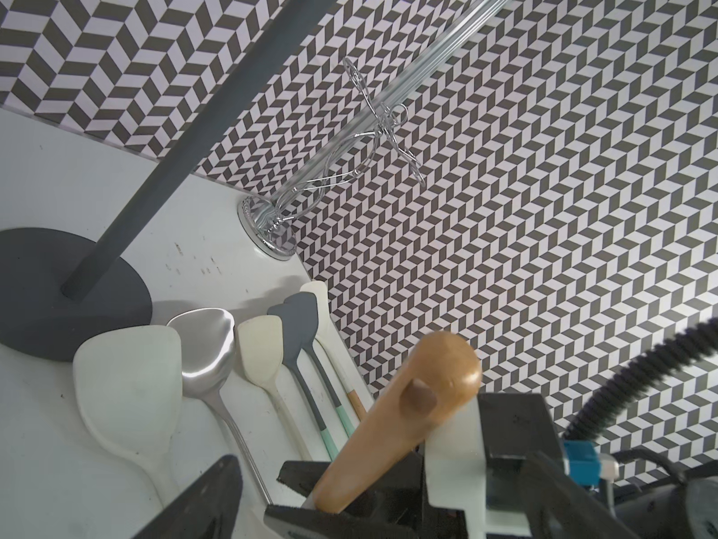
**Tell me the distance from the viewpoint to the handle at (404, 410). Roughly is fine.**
Approx. 10 centimeters.

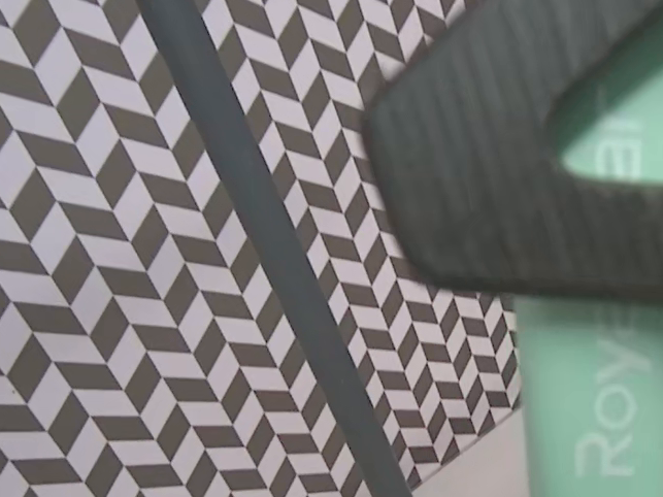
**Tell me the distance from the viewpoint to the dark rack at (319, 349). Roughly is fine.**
Approx. 33 centimeters.

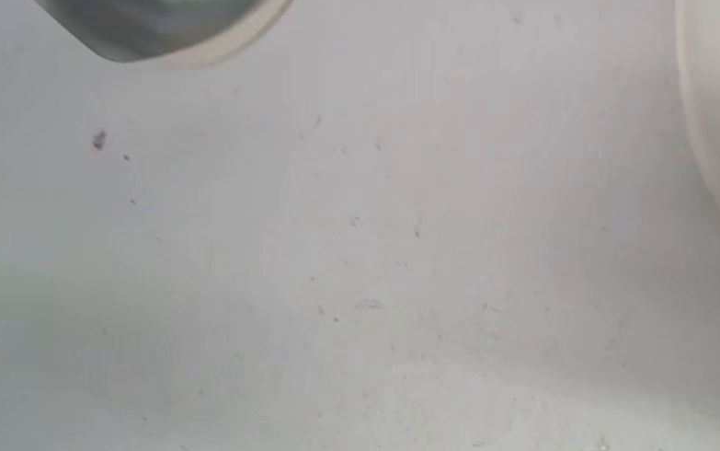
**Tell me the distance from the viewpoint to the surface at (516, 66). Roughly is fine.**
Approx. 22 centimeters.

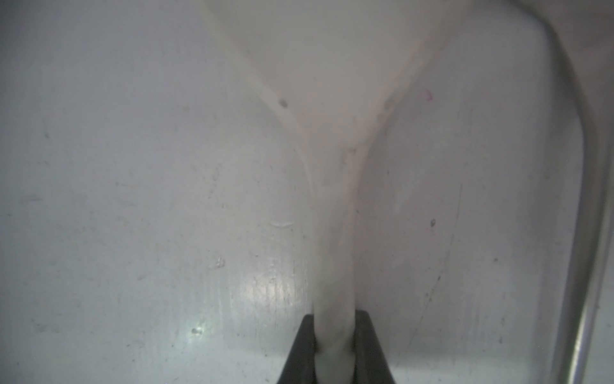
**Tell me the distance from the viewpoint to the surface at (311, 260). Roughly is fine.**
Approx. 10 centimeters.

